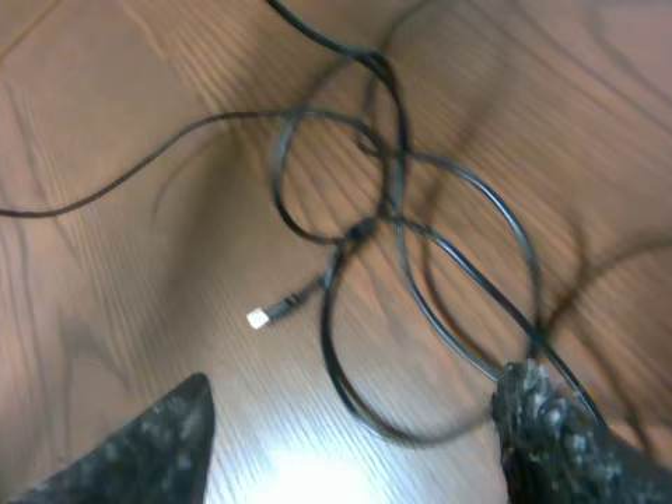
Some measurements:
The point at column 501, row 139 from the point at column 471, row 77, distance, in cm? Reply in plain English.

A string stretched from the point at column 501, row 139 to the point at column 471, row 77 would measure 5.7 cm.

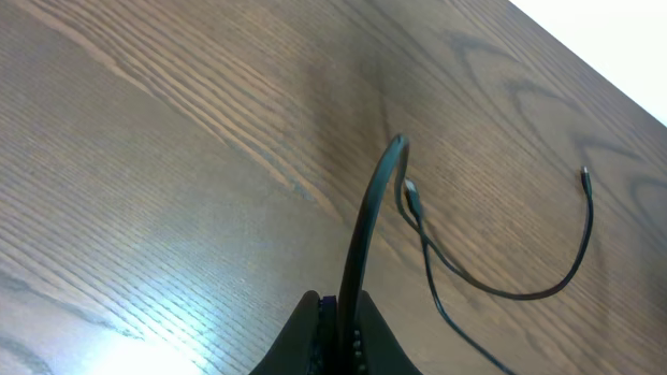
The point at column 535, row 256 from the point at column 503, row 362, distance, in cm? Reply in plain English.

A string stretched from the point at column 535, row 256 to the point at column 503, row 362 would measure 12.2 cm.

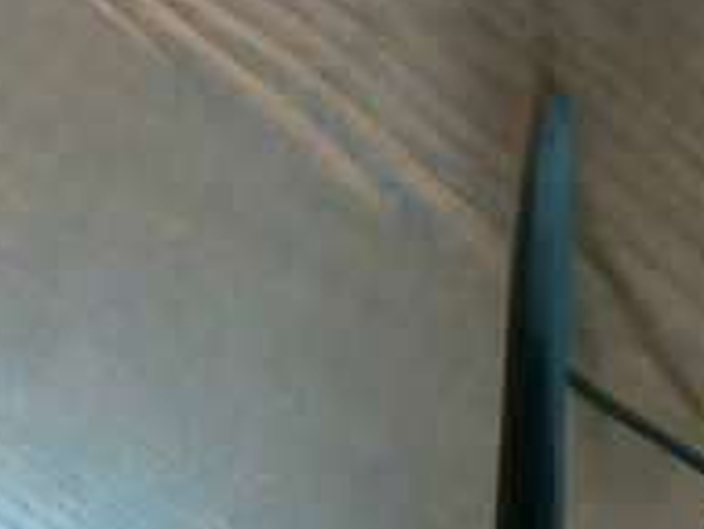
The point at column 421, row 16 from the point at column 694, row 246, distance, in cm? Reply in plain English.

A string stretched from the point at column 421, row 16 to the point at column 694, row 246 would measure 10.6 cm.

